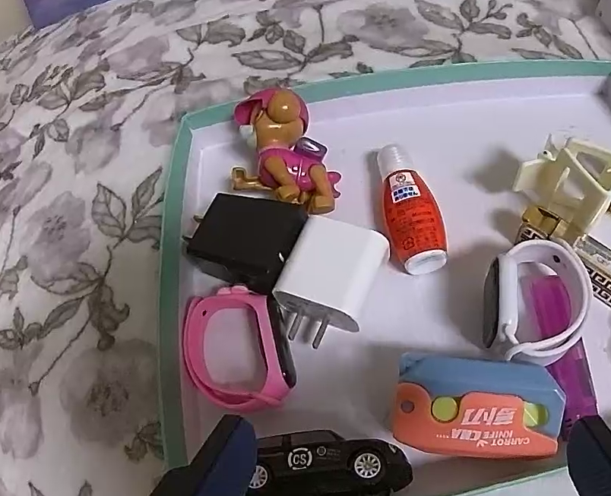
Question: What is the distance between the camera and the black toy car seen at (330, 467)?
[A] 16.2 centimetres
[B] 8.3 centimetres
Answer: A

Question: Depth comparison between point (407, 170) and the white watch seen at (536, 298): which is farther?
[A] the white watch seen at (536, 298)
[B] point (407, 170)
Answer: B

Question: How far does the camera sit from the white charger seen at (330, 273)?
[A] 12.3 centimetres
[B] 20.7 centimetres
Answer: B

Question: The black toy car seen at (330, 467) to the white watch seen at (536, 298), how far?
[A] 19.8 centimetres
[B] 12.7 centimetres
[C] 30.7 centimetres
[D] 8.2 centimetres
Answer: B

